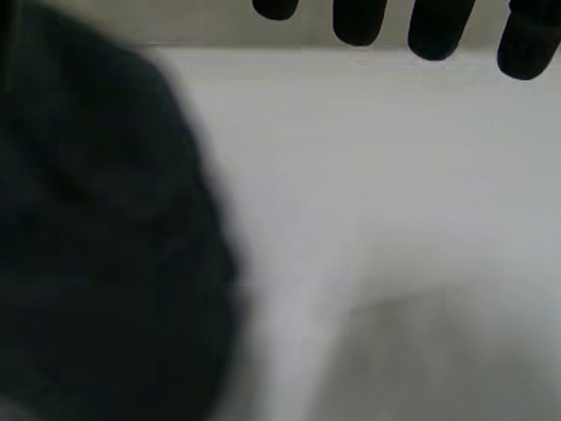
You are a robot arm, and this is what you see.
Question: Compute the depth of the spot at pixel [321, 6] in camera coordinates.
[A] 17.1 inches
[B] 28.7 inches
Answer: B

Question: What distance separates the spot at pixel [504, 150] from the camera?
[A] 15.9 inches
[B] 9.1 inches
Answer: A

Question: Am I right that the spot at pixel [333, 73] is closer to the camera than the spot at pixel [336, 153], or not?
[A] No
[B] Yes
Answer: A

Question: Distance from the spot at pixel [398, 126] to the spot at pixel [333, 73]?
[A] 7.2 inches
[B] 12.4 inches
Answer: A

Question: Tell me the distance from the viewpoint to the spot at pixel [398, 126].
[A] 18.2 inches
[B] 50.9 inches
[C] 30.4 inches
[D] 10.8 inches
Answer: A

